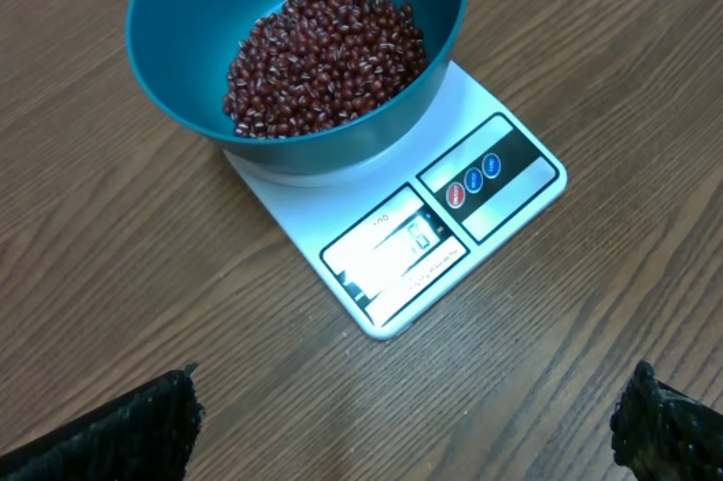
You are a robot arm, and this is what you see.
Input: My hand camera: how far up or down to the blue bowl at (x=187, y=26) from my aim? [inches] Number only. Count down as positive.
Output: -3
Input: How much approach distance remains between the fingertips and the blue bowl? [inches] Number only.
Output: 8
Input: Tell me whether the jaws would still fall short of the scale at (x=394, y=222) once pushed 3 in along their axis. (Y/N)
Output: Y.
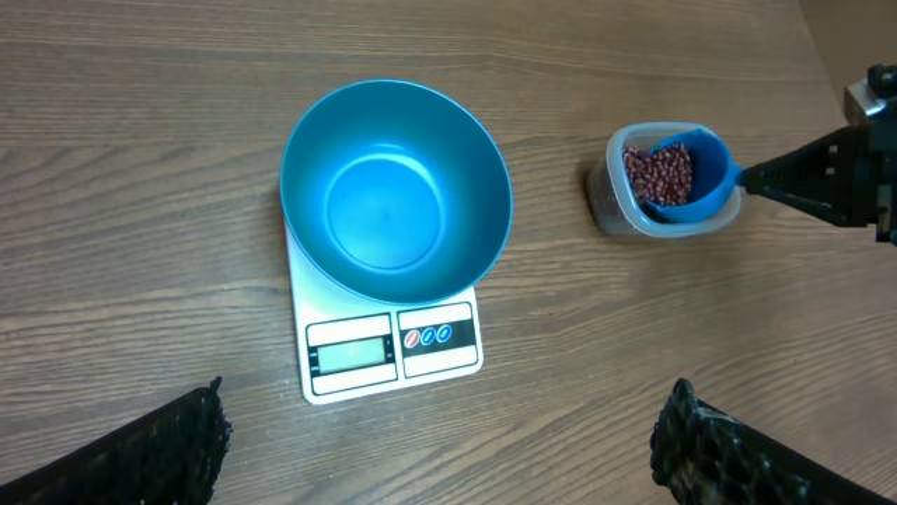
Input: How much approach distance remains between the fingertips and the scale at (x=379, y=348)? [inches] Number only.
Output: 9
